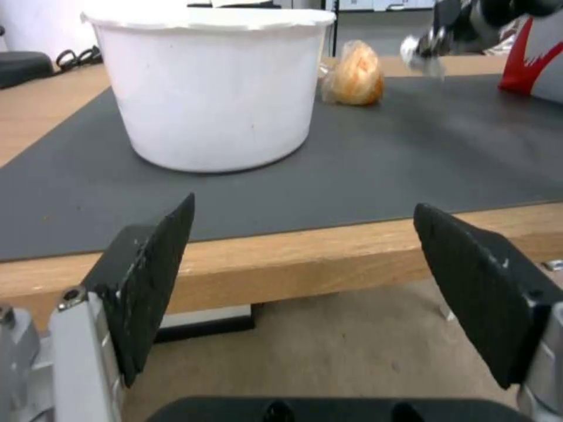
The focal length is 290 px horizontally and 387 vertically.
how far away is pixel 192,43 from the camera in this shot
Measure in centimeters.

About 19.8 cm from the camera.

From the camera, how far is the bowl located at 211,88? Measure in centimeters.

I'd estimate 21.6 cm.

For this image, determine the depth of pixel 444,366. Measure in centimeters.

That's 105.8 cm.

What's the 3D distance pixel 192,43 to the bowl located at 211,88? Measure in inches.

It comes to 1.1 in.

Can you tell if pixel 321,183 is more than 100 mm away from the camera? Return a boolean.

True

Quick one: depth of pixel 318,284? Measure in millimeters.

Roughly 199 mm from the viewpoint.

